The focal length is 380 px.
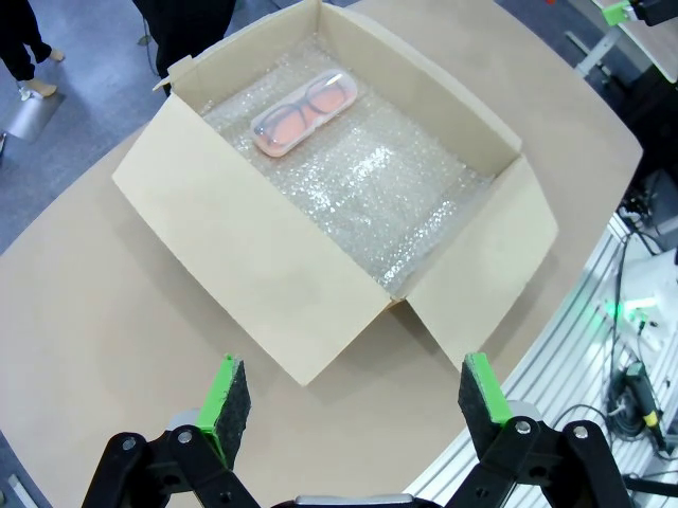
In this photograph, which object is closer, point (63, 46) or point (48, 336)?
point (48, 336)

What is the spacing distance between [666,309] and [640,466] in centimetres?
38.5

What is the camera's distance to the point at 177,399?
15.67 inches

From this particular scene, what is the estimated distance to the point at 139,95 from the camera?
4.878ft

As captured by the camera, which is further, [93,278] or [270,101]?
[270,101]

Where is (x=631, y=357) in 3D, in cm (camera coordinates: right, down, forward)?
(65.0, 21.6, 65.7)

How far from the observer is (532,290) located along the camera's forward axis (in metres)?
0.49

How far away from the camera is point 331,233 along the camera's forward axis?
0.46m

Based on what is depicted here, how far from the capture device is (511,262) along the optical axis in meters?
0.41

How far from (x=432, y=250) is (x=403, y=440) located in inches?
9.07

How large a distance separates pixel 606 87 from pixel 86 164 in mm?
2954

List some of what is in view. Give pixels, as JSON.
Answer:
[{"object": "dark-rimmed glasses", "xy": [301, 107]}]

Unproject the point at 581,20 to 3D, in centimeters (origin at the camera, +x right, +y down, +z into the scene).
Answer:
(187.3, -184.9, 212.4)

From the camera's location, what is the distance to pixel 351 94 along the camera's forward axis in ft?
1.65

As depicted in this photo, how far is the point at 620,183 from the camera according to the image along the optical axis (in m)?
0.58

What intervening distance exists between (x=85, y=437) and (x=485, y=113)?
65.5 centimetres

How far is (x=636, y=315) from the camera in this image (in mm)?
646
